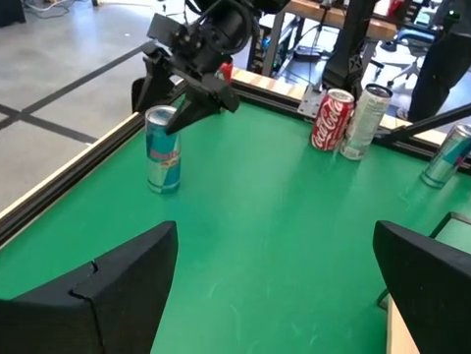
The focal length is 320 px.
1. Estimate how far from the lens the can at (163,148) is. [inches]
18.4 in.
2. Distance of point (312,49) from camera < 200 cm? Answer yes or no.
No.
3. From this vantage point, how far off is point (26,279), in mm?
384 mm.
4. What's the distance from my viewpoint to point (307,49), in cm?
308.8 cm.
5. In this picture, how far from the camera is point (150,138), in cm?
45.9 cm.
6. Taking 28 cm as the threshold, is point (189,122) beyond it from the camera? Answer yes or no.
Yes.
